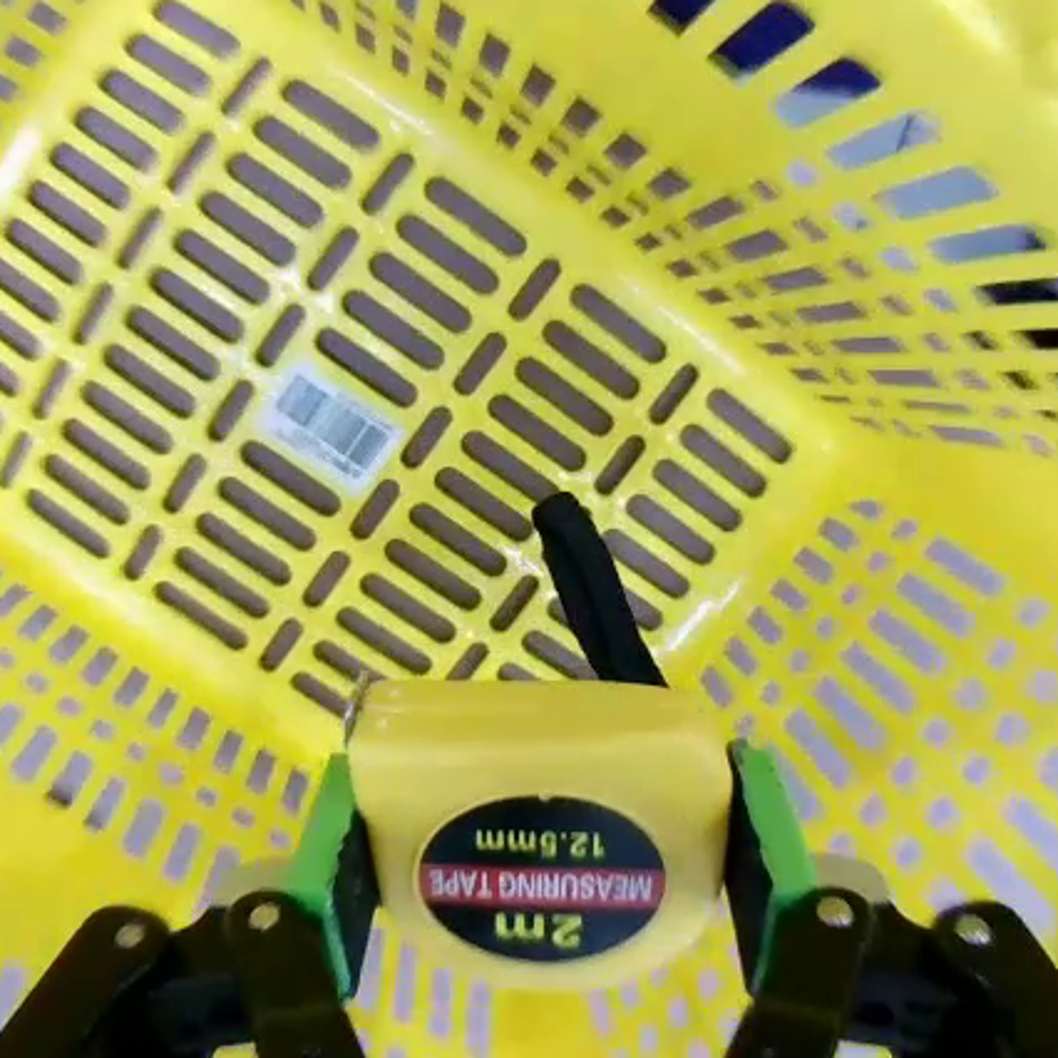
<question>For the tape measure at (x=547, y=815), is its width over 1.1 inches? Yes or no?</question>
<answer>yes</answer>
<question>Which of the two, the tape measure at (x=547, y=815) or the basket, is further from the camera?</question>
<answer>the basket</answer>
